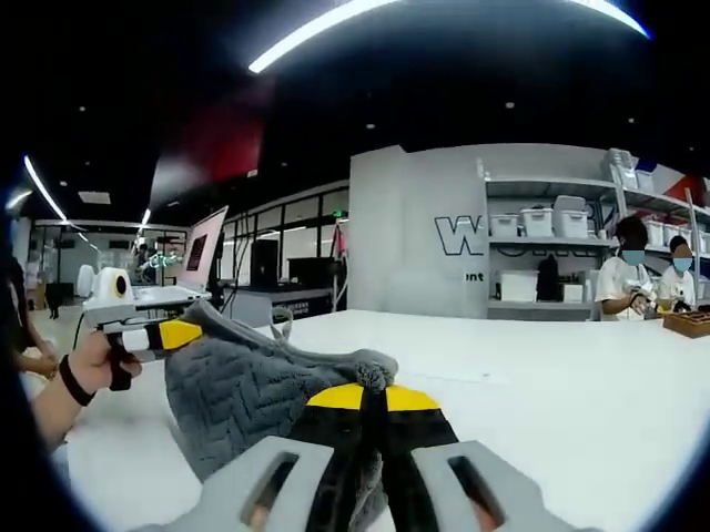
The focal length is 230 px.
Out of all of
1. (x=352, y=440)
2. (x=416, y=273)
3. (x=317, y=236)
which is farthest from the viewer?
(x=317, y=236)

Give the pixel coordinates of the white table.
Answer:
(556,388)

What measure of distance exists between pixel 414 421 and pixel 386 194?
9.365 feet

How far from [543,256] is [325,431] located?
8.990 ft

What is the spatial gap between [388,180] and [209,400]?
290.6 centimetres

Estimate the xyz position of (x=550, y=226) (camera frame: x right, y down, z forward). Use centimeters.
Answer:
(153.7, -41.8, 150.3)

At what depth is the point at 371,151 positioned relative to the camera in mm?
2813

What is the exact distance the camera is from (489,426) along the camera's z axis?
221mm

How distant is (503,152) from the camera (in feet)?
7.185

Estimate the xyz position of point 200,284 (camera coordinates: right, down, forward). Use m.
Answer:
(-0.458, 0.022, 0.521)

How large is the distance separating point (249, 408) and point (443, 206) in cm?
280.0

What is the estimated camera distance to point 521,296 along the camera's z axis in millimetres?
1818

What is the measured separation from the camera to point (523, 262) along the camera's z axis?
214.2 cm

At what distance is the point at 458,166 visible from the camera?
2479 millimetres

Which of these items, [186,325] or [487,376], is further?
[487,376]

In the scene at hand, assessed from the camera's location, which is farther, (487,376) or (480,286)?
(480,286)

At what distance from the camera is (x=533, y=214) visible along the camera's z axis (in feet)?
5.185

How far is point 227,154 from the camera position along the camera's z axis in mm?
482

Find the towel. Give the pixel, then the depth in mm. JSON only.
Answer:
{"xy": [251, 395], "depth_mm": 134}
